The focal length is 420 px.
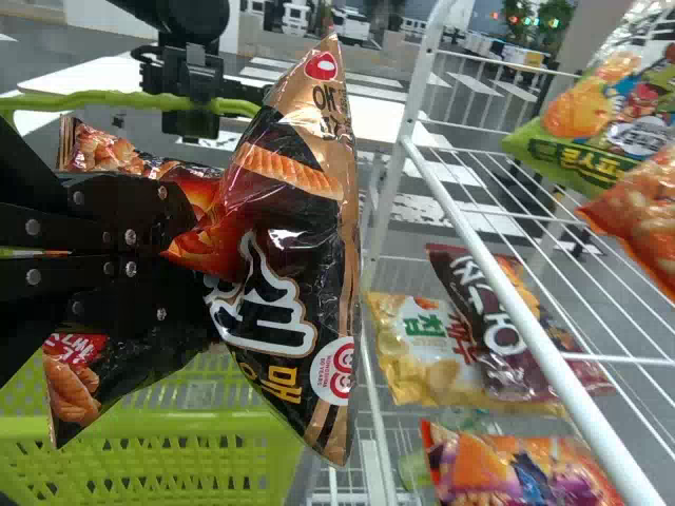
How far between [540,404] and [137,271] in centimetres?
45.1

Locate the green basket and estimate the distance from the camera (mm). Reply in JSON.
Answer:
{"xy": [158, 448], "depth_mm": 268}

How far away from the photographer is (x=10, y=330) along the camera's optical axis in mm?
102

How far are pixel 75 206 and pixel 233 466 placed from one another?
23.1cm

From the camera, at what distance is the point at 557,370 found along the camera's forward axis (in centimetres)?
19.6

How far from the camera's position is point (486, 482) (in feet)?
1.262

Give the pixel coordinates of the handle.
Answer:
[63,101]

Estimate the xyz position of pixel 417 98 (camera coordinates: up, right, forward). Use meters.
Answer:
(0.169, 0.083, 0.461)

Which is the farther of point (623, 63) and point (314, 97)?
point (623, 63)

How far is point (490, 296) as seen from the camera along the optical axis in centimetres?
49.9

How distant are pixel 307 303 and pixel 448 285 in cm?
44.2

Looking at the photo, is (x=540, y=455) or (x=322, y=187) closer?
(x=322, y=187)

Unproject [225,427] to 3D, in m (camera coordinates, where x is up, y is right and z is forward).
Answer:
(-0.112, -0.074, 0.261)

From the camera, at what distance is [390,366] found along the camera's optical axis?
0.491 meters

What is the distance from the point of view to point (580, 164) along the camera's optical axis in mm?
407

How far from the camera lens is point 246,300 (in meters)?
0.143

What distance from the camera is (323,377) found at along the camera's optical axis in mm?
143

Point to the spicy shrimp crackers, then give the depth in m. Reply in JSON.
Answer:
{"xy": [306, 237], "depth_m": 0.140}

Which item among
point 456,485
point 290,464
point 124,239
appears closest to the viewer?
point 124,239

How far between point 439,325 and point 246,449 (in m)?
0.323
